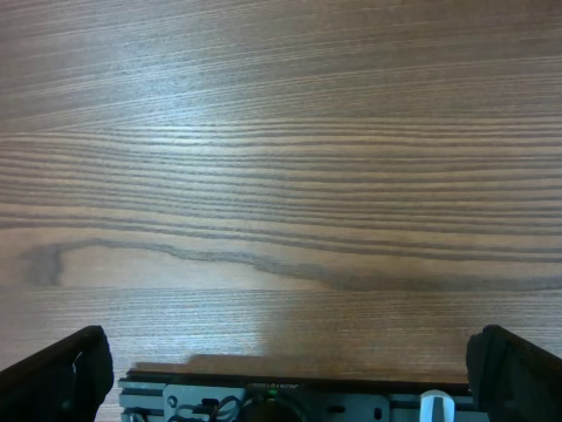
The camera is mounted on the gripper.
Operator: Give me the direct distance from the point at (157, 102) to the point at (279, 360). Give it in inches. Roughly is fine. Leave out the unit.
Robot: 10
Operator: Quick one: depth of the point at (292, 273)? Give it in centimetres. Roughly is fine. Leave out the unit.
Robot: 34
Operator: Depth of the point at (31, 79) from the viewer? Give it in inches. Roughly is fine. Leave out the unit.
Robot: 14
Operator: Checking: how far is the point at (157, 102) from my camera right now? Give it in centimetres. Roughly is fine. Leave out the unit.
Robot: 34
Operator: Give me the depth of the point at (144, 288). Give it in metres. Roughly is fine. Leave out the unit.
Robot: 0.36
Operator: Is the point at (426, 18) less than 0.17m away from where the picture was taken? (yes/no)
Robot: no
